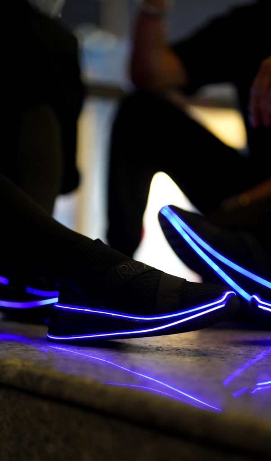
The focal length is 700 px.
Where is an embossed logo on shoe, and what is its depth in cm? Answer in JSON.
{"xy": [131, 269], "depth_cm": 106.0}
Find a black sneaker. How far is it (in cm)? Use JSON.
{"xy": [133, 303], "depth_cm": 103.0}
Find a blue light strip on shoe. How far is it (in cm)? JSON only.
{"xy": [141, 318], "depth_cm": 101.6}
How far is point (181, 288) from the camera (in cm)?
102.9
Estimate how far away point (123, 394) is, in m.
0.855
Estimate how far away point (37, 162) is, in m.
1.520
